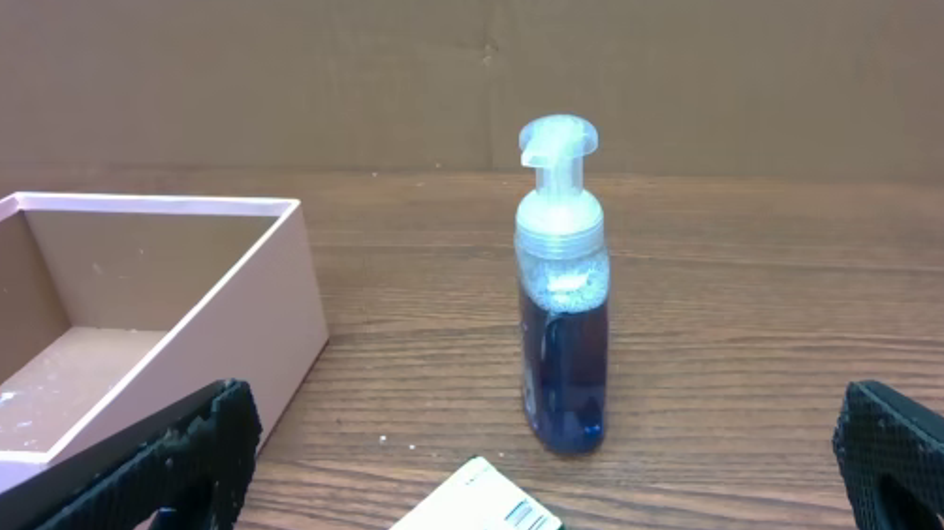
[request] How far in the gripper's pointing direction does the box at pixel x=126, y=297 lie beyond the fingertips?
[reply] 26.5 centimetres.
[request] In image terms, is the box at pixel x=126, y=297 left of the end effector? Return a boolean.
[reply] True
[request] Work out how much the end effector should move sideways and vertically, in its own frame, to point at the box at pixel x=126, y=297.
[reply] 27.8 centimetres left, 16.2 centimetres down.
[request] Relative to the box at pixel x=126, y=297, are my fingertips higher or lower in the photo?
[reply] Lower.
